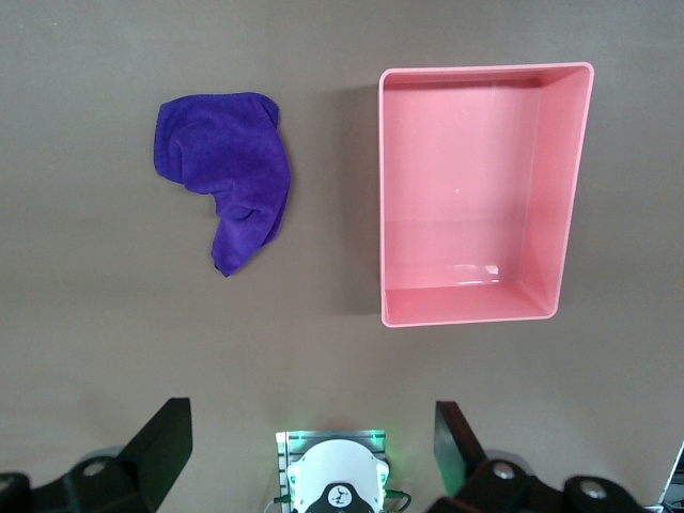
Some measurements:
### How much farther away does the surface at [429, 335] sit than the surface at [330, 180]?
9.4 centimeters

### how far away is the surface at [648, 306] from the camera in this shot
68.6 centimeters

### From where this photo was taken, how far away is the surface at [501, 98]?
55.9 centimeters

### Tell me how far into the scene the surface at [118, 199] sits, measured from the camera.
59.2 centimeters

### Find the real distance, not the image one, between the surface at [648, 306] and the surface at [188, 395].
79.6 centimeters

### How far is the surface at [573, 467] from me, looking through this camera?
80.9 centimeters

